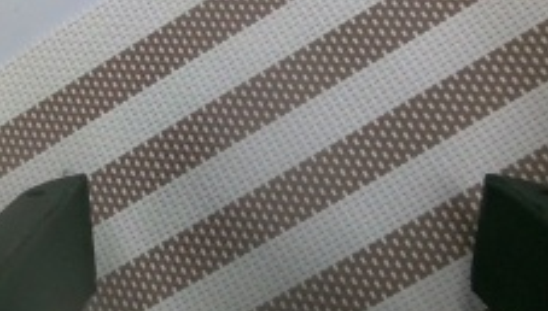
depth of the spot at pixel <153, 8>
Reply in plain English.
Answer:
From the viewpoint of this photo, the spot at pixel <153, 8> is 5.0 inches away.
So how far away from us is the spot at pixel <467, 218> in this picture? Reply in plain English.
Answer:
The spot at pixel <467, 218> has a depth from the camera of 4.5 inches.
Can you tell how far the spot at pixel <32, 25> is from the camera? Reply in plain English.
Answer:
The spot at pixel <32, 25> has a depth from the camera of 5.1 inches.
